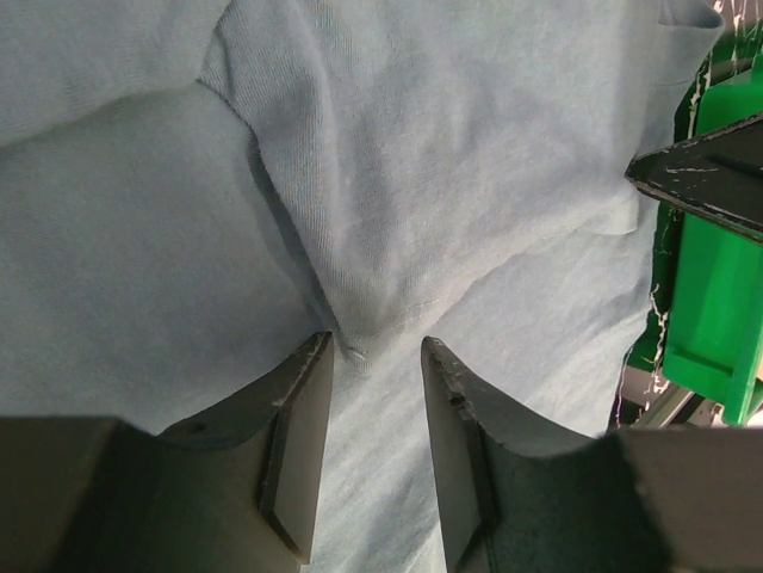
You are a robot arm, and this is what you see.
Right now, the blue-grey cloth located at (236, 178) is 6.7 centimeters from the gripper tips.
